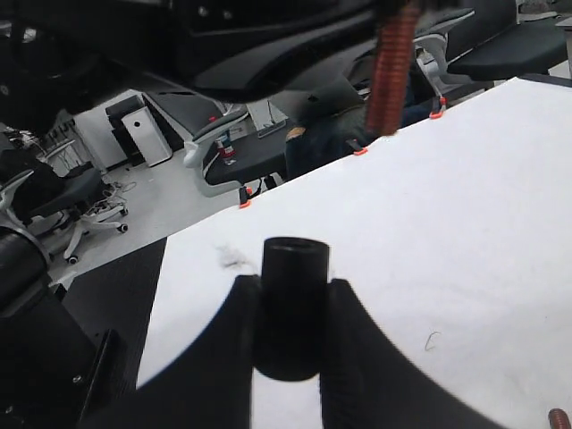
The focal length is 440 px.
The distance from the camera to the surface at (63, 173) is 3578 millimeters.
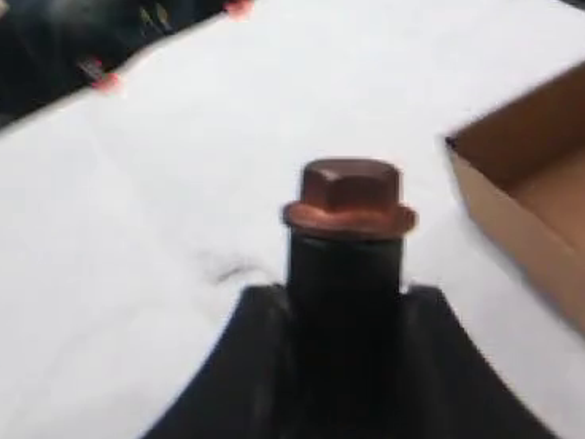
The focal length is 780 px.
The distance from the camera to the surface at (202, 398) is 88 millimeters.
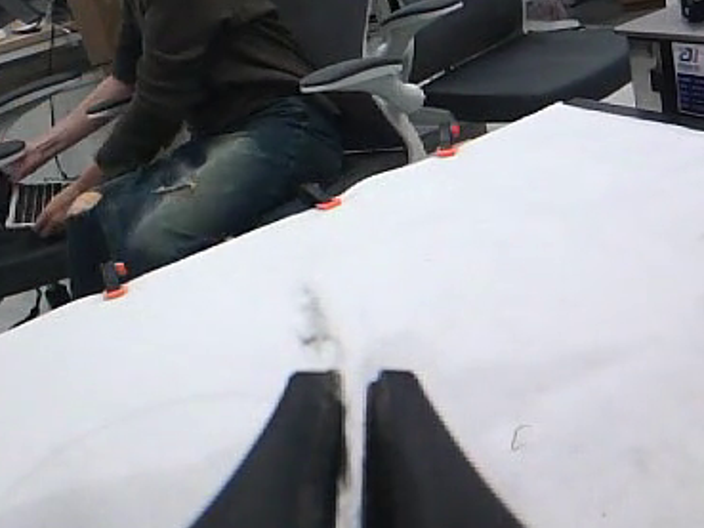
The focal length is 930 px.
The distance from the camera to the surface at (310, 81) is 1797 millimeters.
